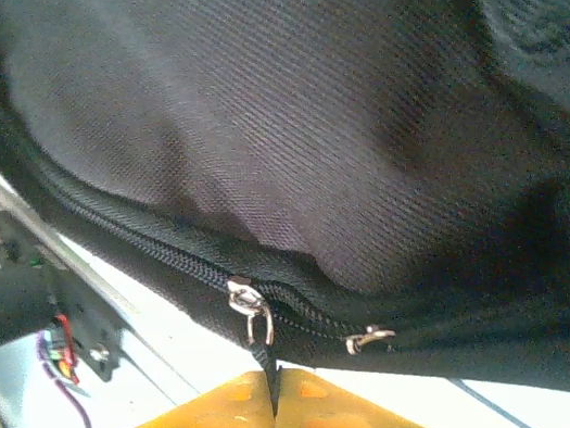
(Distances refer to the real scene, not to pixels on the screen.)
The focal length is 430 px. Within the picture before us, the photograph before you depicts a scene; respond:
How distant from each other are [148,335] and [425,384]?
0.20 metres

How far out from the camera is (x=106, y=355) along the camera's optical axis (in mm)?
335

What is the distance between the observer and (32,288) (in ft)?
1.11

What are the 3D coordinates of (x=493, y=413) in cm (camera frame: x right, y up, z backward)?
(8.2, -7.8, -16.7)

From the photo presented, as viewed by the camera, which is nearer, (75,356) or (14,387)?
(75,356)

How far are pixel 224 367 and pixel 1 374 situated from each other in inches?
18.15

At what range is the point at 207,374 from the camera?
26.9 centimetres

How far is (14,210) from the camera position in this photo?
39.3 centimetres

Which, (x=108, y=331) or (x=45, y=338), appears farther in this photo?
(x=45, y=338)

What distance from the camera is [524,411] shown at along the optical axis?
160 mm

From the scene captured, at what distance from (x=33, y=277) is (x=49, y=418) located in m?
0.23

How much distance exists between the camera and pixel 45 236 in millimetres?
369

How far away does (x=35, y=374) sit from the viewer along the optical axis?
46.4 centimetres

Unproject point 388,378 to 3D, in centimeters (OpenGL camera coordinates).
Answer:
(4.7, -7.4, -19.2)

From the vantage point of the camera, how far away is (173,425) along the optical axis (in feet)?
0.22

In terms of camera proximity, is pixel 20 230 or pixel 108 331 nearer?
pixel 108 331

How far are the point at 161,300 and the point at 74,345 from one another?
0.469 feet
